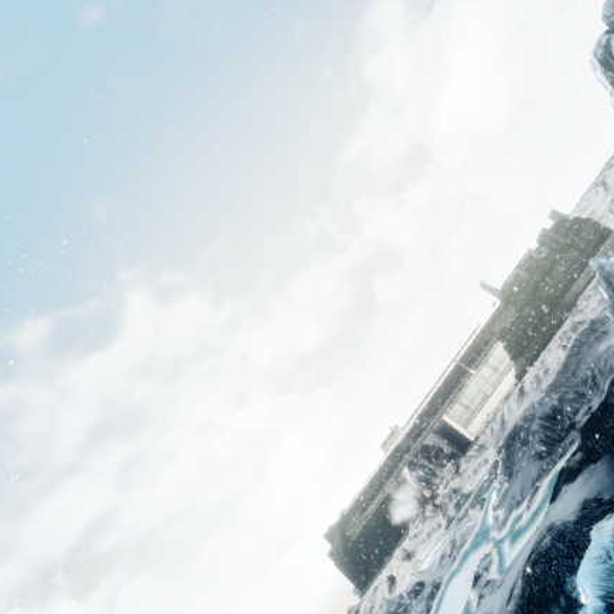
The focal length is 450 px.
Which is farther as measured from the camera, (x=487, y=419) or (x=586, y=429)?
(x=487, y=419)

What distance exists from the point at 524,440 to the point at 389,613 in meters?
9.94

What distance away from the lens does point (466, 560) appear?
743 inches

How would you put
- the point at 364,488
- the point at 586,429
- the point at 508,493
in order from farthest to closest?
the point at 364,488 → the point at 508,493 → the point at 586,429

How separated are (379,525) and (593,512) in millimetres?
27735

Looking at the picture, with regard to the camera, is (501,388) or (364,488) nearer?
(501,388)

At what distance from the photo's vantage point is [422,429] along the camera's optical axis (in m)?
41.0

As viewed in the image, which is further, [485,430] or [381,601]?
[485,430]

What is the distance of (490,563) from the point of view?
15.0m

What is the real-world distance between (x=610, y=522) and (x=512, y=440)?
11849 mm

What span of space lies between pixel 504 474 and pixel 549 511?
7.23 metres

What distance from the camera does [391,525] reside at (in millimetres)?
34135

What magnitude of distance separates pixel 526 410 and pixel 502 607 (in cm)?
953

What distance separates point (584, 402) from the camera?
51.6ft

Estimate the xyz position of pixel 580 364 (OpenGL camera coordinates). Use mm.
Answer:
(10960, -2241, -17327)

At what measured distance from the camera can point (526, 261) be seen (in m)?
34.9

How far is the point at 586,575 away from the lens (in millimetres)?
7179

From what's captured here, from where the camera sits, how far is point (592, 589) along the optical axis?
6.92m

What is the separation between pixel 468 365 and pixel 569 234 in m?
13.9

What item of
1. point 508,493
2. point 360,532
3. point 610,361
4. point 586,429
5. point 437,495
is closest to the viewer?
point 586,429

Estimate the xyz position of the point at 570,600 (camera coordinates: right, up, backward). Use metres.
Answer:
(5.04, -5.52, -8.43)

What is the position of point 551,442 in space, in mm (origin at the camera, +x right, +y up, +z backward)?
(8988, -4879, -16078)

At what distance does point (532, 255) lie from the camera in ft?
114
